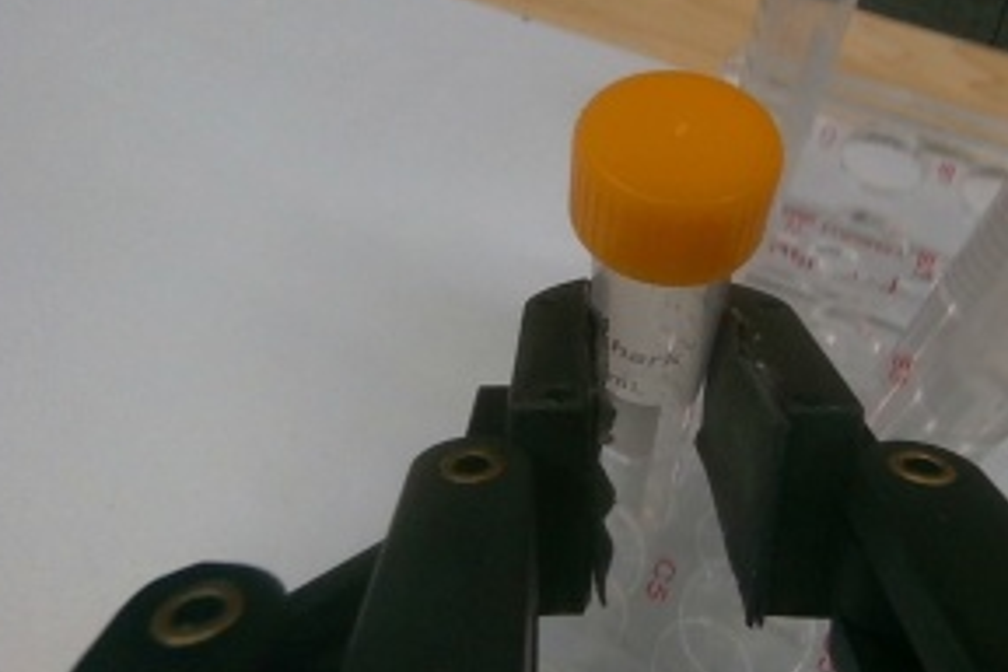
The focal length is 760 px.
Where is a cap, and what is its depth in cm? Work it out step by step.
Pixel: (677, 148)
Endpoints: (659, 280), (688, 76)
Apparent span = sqrt((688 - 659)^2 + (280 - 76)^2) = 206 px
Actual span: about 1.7 cm
Depth = focal length * actual span / apparent span = 760 * 1.7 / 206 = 6.3 cm
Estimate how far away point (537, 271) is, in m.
0.224
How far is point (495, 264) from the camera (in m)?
0.225
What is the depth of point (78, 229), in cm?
23.1
